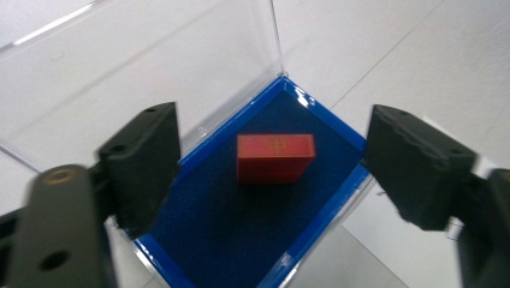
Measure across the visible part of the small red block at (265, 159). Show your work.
Actual span ~ 3.3 cm
Endpoints: (237, 160), (314, 158)
Span in pixels = sqrt((314 - 237)**2 + (160 - 158)**2) = 77 px
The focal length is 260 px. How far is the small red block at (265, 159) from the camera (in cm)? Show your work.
Depth = focal length * actual span / span in pixels = 260 * 3.3 / 77 = 11.1 cm
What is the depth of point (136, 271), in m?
0.136
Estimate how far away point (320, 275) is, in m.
0.140
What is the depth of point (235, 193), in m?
0.142
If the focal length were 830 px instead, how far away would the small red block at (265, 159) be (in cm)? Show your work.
Depth = focal length * actual span / span in pixels = 830 * 3.3 / 77 = 35.6 cm
